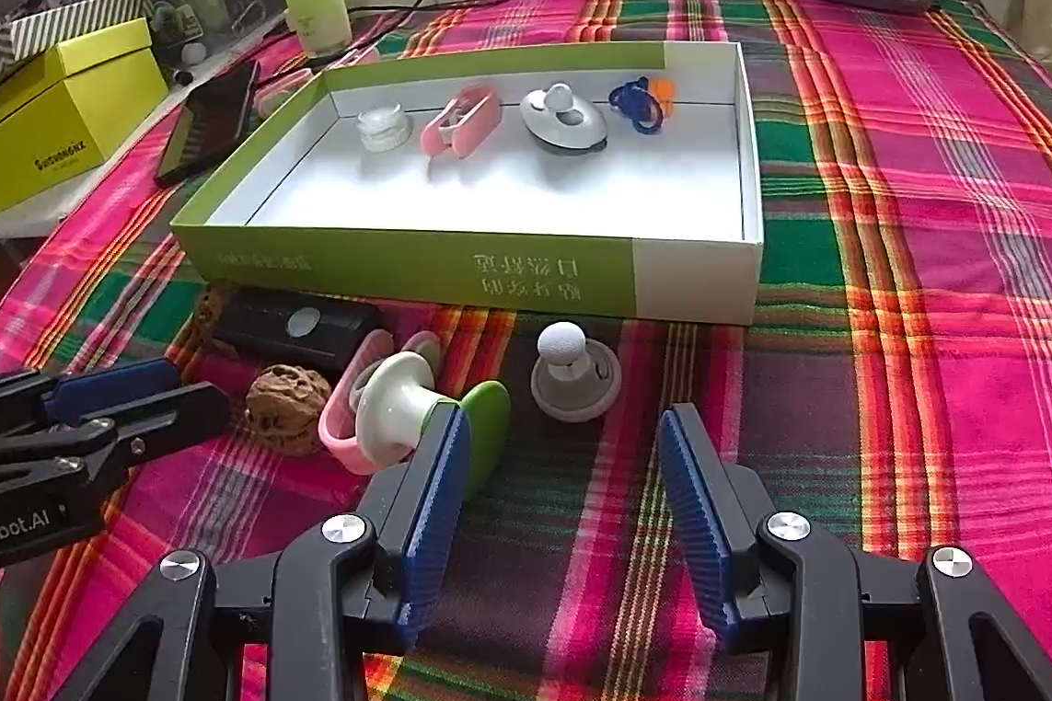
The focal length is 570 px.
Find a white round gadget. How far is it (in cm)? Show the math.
Location: (575, 373)
Edge pixels: (535, 366), (621, 382)
Size in pixels = √((621 - 535)² + (382 - 366)²) = 87 px
Real size ≈ 2.5 cm
Distance from the camera = focal length × real size / size in pixels = 570 × 2.5 / 87 = 16.4 cm
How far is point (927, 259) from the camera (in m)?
0.181
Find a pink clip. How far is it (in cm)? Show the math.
Location: (473, 110)
Edge pixels: (432, 156), (494, 92)
Size in pixels = √((494 - 432)² + (156 - 92)²) = 89 px
Real size ≈ 4.5 cm
Distance from the camera = focal length × real size / size in pixels = 570 × 4.5 / 89 = 28.8 cm
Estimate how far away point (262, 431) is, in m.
0.153
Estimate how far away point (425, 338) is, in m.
0.174
